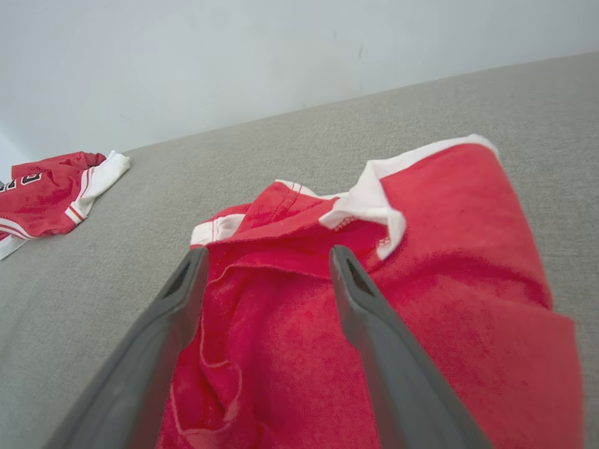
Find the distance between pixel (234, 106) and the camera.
About 637 mm.
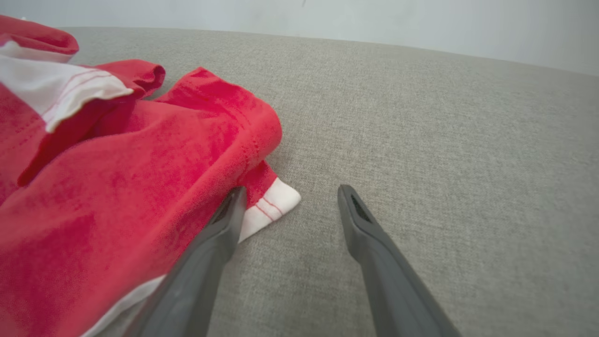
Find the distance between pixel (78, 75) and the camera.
About 101 mm.
